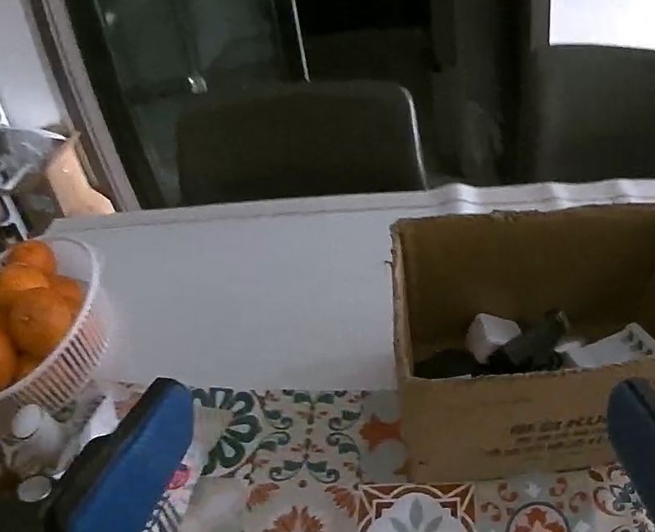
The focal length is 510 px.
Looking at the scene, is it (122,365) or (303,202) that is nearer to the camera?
(122,365)

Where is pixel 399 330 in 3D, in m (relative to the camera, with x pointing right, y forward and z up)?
(0.042, 0.300, -0.039)

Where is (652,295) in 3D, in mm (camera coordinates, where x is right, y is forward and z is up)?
(291, 390, -30)

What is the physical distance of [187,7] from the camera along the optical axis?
55.76 inches

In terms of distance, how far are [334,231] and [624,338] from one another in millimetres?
366

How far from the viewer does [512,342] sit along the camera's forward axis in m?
0.373

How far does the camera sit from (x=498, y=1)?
53.41 inches

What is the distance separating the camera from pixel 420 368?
0.411 meters

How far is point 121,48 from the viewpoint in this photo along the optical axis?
5.049ft

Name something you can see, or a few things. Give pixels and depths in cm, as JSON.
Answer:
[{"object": "open cardboard box", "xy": [570, 404], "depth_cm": 27.2}, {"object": "white table", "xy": [257, 289], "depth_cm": 57.8}]

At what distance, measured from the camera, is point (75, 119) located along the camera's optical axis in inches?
63.25

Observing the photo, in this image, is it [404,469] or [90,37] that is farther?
[90,37]

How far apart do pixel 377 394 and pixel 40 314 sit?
34.0 cm

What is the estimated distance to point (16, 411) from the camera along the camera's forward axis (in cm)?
44.1

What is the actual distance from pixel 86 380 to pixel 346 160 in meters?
0.445

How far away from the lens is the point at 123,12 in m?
1.444

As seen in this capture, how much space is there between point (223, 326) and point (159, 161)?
1.497m

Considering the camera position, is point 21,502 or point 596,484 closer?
point 21,502
